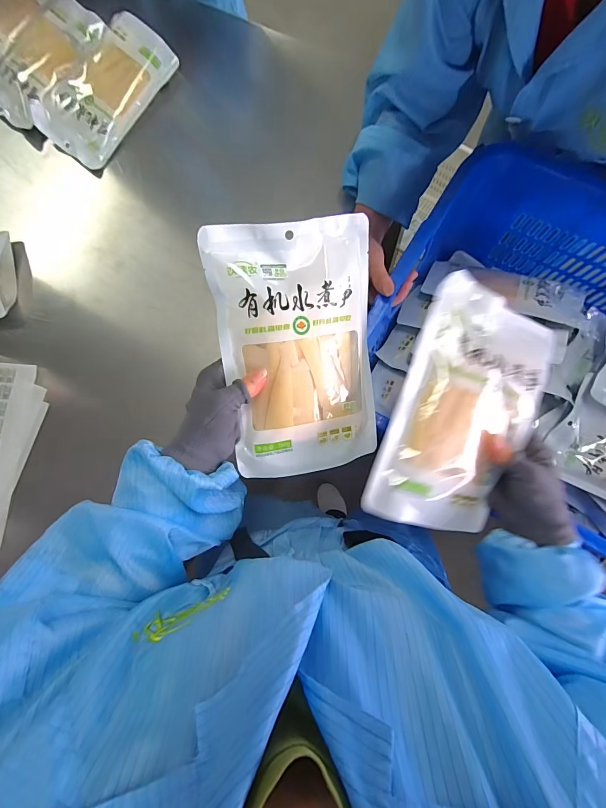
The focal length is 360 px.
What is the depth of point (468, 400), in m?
0.358
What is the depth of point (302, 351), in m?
0.353
